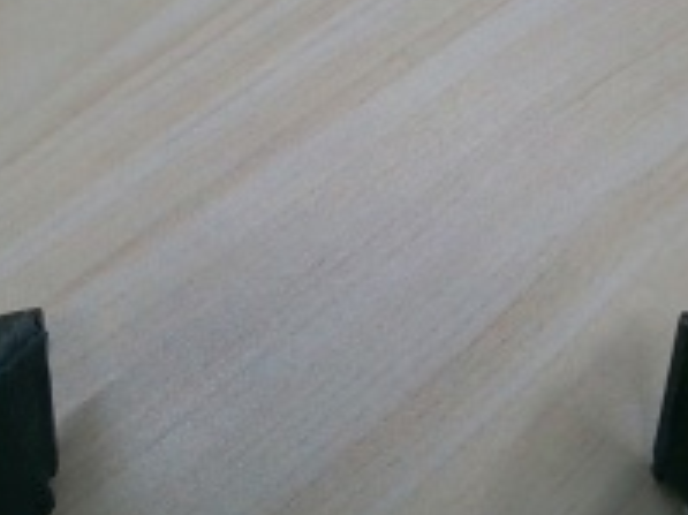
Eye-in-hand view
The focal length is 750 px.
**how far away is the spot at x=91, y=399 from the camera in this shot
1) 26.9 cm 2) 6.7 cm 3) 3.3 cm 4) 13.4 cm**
4

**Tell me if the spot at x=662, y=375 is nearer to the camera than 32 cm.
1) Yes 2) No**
1

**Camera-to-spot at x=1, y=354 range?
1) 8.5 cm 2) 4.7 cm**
1

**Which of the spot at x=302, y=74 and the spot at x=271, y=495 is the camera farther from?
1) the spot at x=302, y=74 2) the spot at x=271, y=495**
1

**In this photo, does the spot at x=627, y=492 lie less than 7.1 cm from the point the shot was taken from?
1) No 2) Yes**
1

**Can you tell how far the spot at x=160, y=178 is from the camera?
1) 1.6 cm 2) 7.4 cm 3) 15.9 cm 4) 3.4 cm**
3

